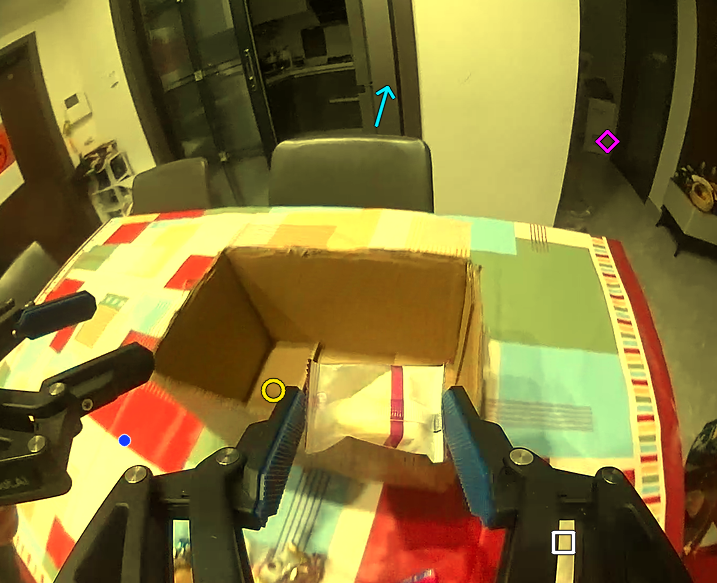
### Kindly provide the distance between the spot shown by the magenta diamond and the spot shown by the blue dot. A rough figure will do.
375 cm

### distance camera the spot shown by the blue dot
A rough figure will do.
32 cm

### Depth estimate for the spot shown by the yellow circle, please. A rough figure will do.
35 cm

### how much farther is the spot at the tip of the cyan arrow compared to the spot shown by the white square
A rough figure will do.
102 cm

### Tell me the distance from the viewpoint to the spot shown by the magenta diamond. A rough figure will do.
227 cm

